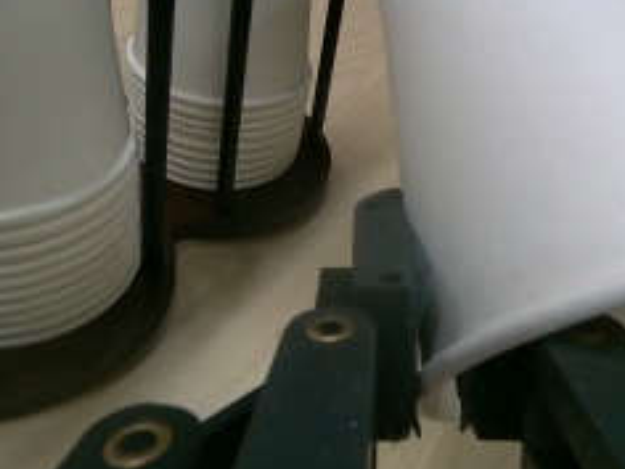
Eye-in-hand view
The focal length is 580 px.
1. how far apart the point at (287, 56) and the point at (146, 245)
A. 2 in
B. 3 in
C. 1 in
B. 3 in
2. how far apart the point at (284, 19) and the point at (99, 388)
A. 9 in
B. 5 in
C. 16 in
B. 5 in
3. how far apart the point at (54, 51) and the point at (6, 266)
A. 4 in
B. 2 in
B. 2 in
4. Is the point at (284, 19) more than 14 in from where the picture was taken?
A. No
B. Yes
A. No
